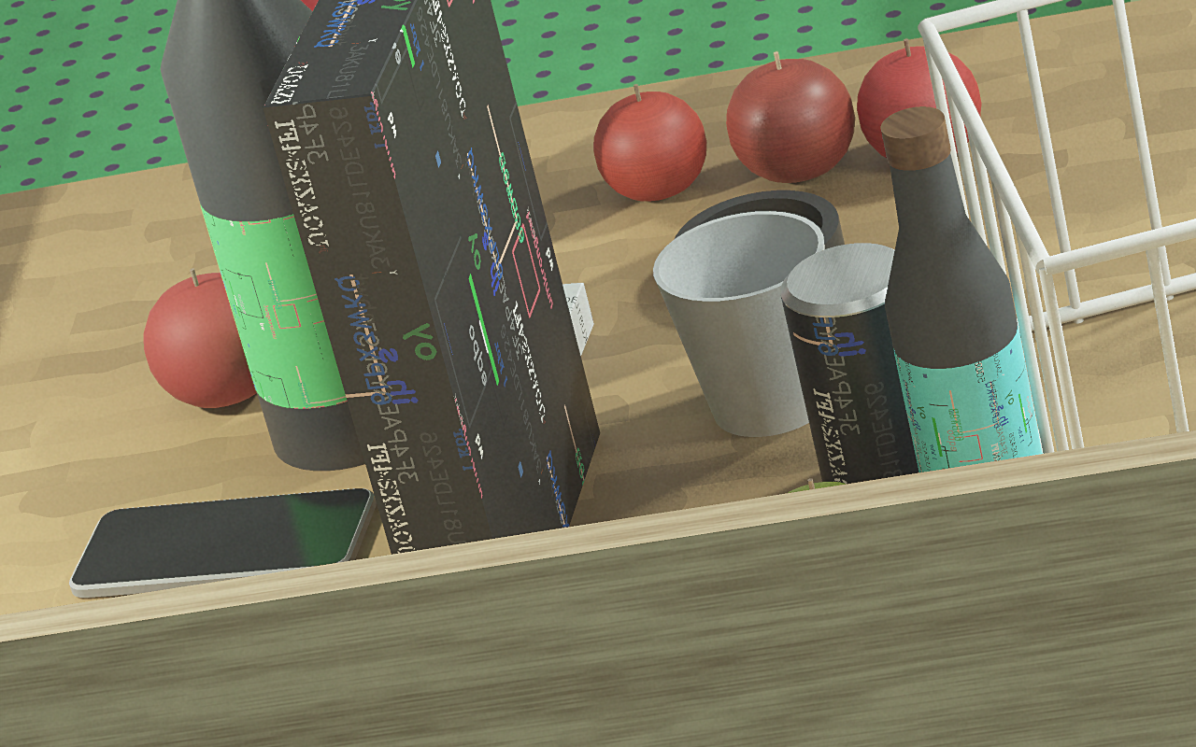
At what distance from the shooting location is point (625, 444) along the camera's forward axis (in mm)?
2201

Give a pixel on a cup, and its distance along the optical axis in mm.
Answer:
[740, 315], 2128 mm

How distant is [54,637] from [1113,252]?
0.519 metres

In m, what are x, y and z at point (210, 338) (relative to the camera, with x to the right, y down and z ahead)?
(-0.211, -0.019, 2.284)

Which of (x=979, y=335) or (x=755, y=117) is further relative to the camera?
(x=755, y=117)

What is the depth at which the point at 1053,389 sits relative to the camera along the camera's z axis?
1.976 meters

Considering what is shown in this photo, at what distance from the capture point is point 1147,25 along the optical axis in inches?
97.75

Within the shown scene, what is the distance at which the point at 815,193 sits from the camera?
7.851 feet

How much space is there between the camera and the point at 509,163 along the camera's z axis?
2.096 m

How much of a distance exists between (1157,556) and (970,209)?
505mm

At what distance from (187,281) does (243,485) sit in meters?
0.132

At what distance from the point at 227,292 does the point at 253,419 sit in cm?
11.2

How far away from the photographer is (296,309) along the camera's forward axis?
219.2 centimetres

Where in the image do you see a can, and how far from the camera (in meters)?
(848, 363), 2.045 meters

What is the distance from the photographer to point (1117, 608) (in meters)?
1.641

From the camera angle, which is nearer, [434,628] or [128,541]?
[434,628]

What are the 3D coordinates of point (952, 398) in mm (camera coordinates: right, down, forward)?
(167, 12, 1981)

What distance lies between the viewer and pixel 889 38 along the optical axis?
3.975m

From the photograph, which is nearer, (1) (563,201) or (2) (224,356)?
(2) (224,356)
